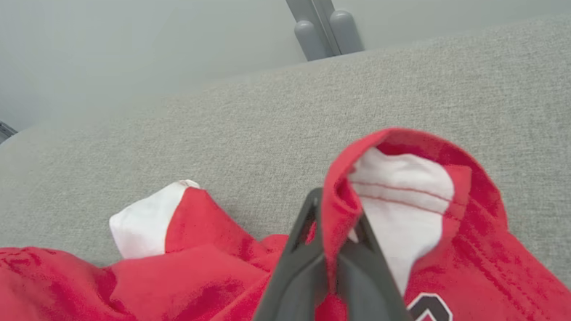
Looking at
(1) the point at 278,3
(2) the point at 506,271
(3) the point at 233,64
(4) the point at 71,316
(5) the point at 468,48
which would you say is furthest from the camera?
(3) the point at 233,64

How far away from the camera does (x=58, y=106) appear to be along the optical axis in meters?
0.989

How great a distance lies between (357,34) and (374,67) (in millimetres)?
368

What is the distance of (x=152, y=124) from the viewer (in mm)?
367

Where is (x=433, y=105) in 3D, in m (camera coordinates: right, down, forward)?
(0.094, -0.035, 0.220)

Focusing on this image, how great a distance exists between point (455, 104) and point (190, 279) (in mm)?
177

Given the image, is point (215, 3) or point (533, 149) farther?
point (215, 3)

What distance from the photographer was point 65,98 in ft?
3.143

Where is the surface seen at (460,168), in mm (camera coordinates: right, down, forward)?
(63, 3, 124)

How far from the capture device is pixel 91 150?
38.0 centimetres

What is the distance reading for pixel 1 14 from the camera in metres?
0.771

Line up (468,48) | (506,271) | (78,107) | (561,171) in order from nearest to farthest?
(506,271) < (561,171) < (468,48) < (78,107)

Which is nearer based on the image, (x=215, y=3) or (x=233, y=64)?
(x=215, y=3)

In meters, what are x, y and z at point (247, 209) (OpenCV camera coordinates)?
(-0.023, 0.031, 0.228)

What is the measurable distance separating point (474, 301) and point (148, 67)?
0.808m

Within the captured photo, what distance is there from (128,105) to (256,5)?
1.011ft

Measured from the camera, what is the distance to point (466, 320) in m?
0.118

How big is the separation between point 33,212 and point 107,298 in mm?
216

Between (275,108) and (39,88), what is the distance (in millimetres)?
904

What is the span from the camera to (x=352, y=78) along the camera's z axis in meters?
0.282

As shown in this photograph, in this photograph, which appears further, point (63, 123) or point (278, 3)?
point (278, 3)

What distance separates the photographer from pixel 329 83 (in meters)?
0.288

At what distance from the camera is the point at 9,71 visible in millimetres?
917
